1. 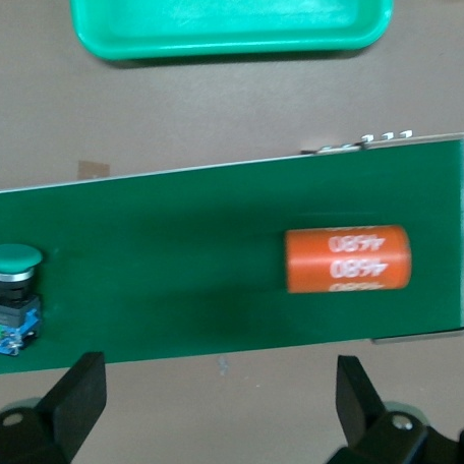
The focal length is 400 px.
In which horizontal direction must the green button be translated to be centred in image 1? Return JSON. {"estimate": "right"}
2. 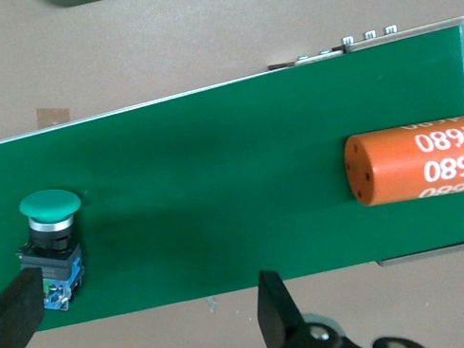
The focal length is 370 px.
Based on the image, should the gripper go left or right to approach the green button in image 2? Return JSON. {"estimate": "left"}
